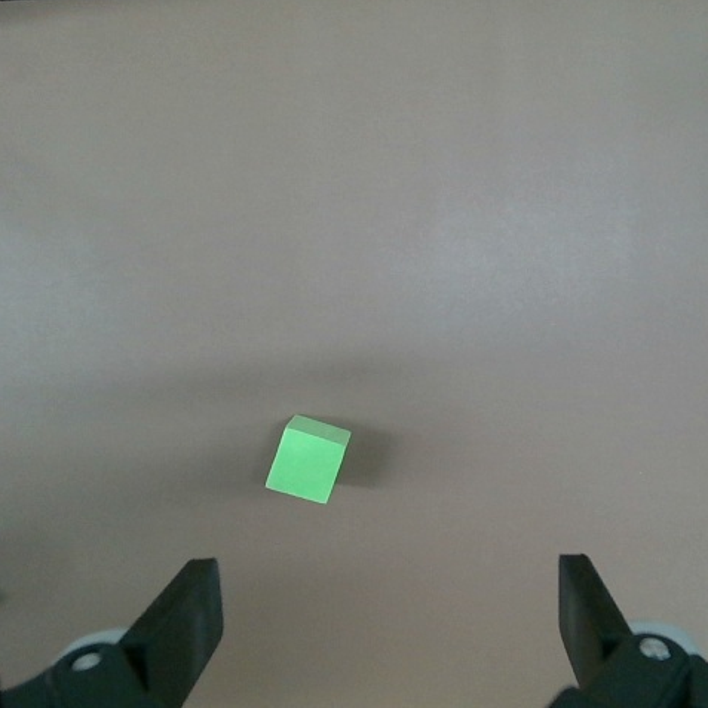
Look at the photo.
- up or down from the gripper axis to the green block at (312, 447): Down.
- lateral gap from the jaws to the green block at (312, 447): 9.4 centimetres to the left.
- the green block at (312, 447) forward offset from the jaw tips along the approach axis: 36.4 centimetres.
